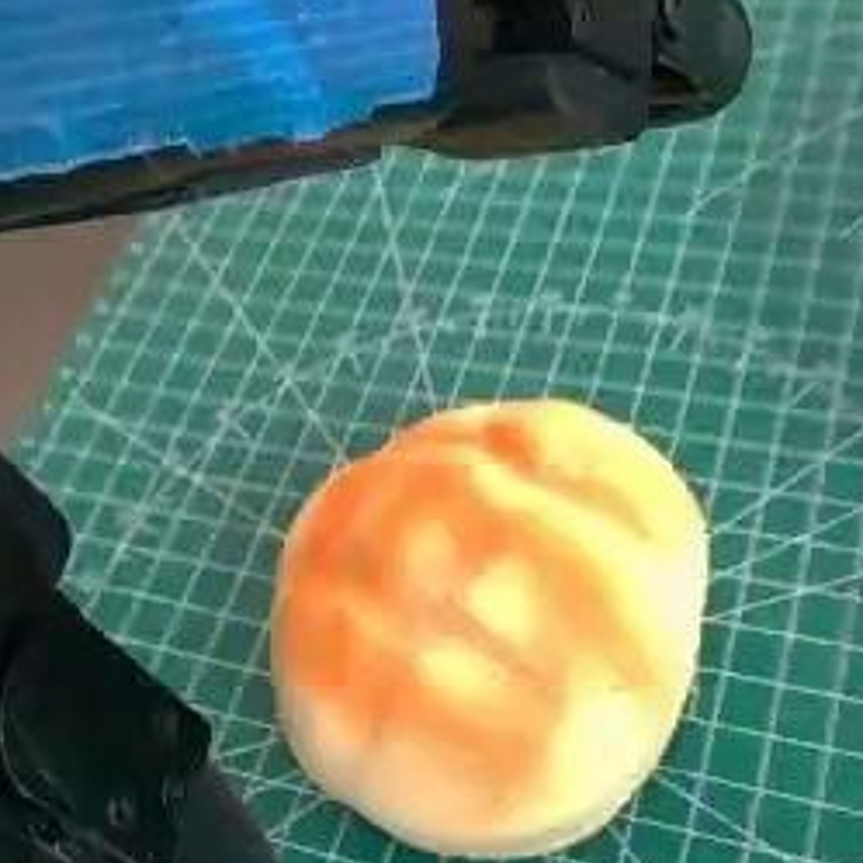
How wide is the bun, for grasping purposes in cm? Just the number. 7.0
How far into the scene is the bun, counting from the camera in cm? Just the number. 20.7
